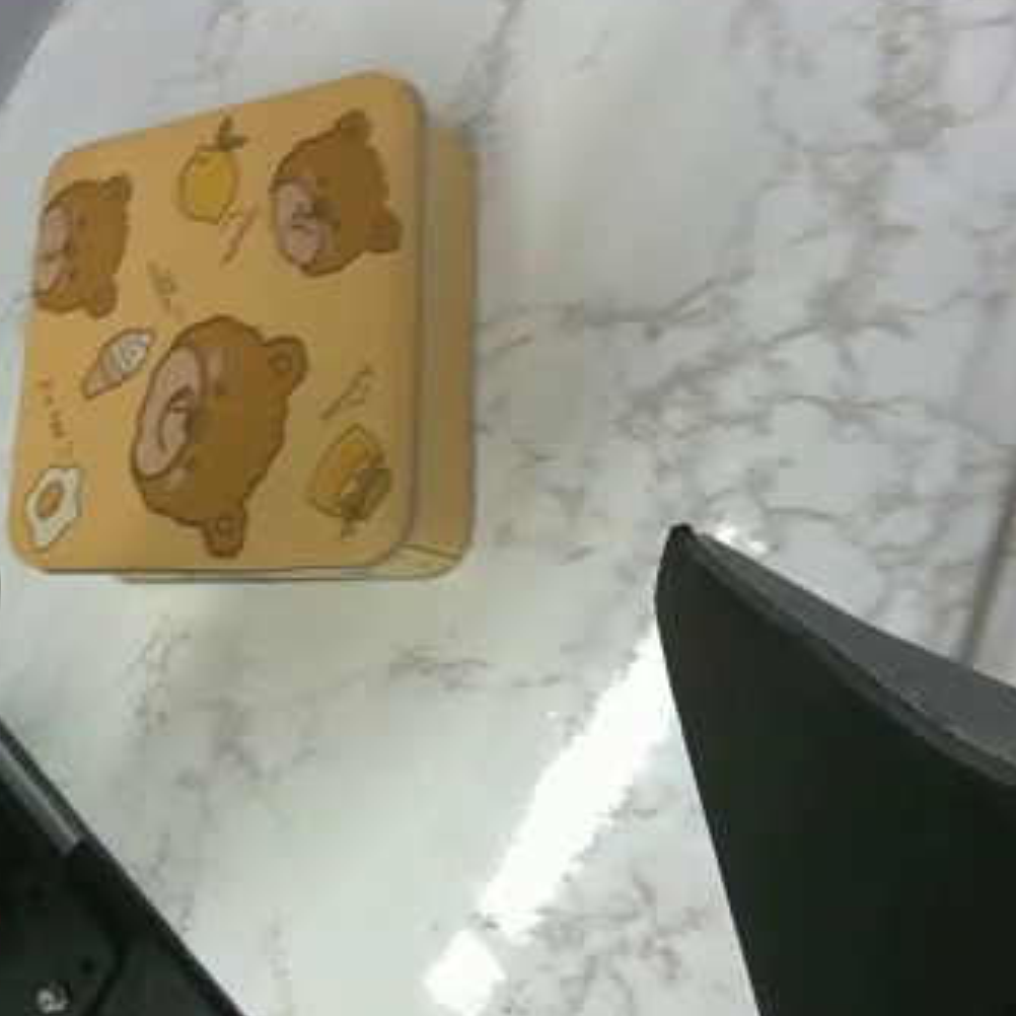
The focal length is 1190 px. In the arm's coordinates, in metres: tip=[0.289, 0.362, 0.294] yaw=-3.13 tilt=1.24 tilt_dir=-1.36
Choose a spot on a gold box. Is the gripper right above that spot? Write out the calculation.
Gold box: at (250, 351)
Where the gripper would land: (766, 695)
Offset right in the picture ≈ -0.156 m
Offset up in the picture ≈ 0.127 m
Picture right, in the arm's axes = (cos(yaw), sin(yaw)) = (cos(-3.13), sin(-3.13)) = (-1.000, -0.012)
Picture up, in the arm's axes = (-sin(yaw), cos(yaw)) = (0.012, -1.000)
Move = offset right × picture right + offset up × picture up = -0.156 × (-1.000, -0.012) + 0.127 × (0.012, -1.000) = (0.158, -0.125) m
New position = tip + move = (0.289, 0.362) + (0.158, -0.125) = (0.447, 0.237) m
Distance to move = √(0.158² + (-0.125)²) = 0.201 m
Lined up (within 0.02 m)? 0.201 ≥ 0.02, so no
